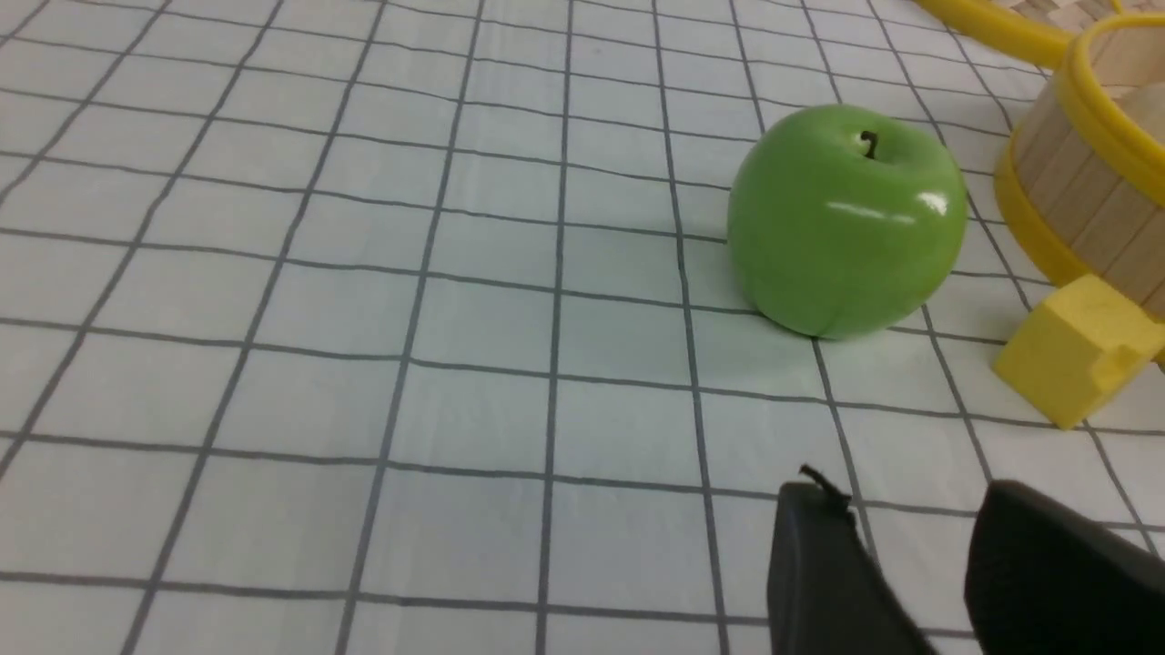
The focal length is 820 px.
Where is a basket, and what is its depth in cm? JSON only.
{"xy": [1081, 162], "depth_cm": 33.8}
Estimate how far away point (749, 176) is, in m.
0.282
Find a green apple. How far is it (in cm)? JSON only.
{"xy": [847, 198], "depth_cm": 26.0}
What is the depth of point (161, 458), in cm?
22.7
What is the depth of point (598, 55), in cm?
43.0
